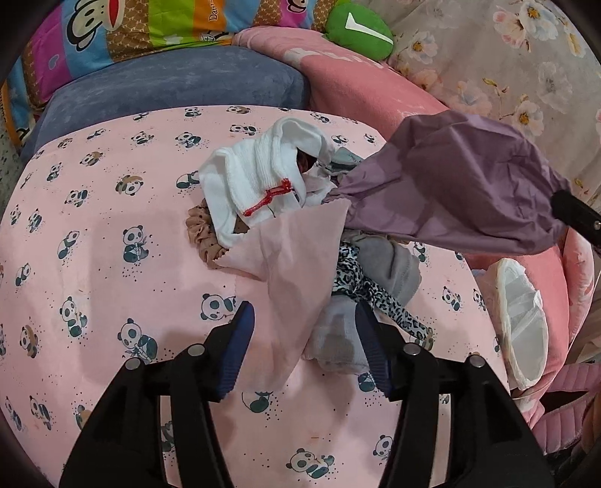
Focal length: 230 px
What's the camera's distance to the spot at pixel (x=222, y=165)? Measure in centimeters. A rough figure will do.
Roughly 15 centimeters from the viewpoint.
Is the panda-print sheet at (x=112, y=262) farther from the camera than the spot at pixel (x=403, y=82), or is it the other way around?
The spot at pixel (x=403, y=82) is farther.
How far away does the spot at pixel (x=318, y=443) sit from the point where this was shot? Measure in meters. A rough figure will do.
I'd estimate 0.12 meters.
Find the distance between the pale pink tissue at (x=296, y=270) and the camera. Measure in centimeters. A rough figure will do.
15 centimeters from the camera.
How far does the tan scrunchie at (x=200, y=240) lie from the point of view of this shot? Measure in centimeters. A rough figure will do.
Somewhere near 16 centimeters.
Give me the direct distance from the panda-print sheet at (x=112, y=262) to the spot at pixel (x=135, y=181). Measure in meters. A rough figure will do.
The distance is about 0.09 meters.
